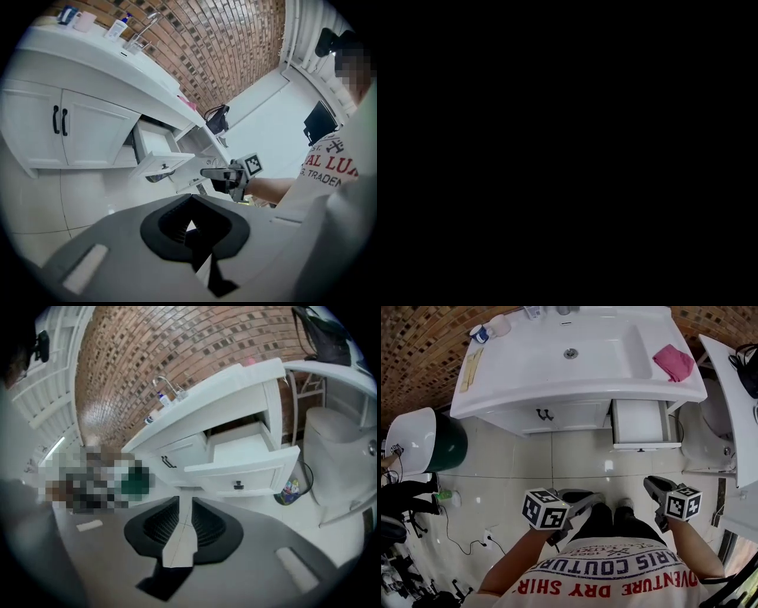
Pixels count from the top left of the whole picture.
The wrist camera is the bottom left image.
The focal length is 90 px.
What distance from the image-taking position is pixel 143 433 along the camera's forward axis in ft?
1.406

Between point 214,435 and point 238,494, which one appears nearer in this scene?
point 238,494

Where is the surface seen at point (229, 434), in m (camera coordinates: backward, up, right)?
(-0.370, 0.089, 0.181)

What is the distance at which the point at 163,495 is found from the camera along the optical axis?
3.890ft

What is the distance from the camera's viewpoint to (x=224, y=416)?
11.39 inches

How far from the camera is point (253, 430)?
12.54 inches

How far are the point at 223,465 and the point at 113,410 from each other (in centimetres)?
175.1

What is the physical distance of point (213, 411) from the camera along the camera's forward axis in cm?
28.8

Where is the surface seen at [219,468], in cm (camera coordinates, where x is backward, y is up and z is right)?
(-23.0, -3.8, 8.4)

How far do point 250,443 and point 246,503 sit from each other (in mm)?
514

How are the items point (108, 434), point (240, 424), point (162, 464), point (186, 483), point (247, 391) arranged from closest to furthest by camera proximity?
1. point (247, 391)
2. point (240, 424)
3. point (162, 464)
4. point (186, 483)
5. point (108, 434)

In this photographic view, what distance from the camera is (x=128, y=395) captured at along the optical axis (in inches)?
34.48

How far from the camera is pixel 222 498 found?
0.700 meters

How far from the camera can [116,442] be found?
5.701 feet

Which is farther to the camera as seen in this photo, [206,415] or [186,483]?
[186,483]

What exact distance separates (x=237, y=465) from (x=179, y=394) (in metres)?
0.705

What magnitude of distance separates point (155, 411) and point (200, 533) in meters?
0.999
